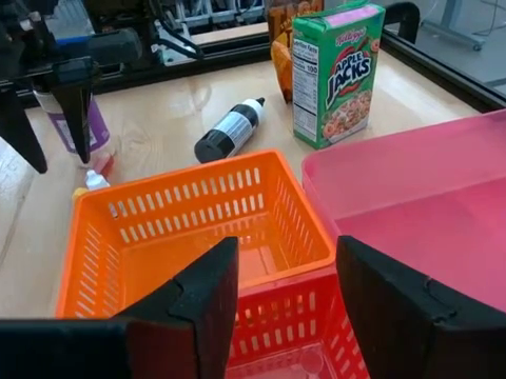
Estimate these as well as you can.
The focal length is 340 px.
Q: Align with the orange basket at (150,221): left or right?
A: Left!
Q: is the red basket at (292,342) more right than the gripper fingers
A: yep
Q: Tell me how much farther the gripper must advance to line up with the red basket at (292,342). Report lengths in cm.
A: 6.1 centimetres or so.
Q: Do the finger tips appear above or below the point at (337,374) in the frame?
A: In the frame, the finger tips are above the point at (337,374).
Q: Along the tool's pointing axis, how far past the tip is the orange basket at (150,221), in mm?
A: 147 millimetres more.
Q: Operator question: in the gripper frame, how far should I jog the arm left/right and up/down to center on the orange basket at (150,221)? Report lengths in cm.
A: Move 9.3 centimetres to the left and 6.0 centimetres down.
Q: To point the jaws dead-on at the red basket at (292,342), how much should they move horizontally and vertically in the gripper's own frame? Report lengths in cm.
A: To center the red basket at (292,342) on the tool axis, the gripper moves 1.1 centimetres to the right and 9.9 centimetres down.
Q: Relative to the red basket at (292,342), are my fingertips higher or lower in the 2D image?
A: The fingertips are higher in the 2D image.
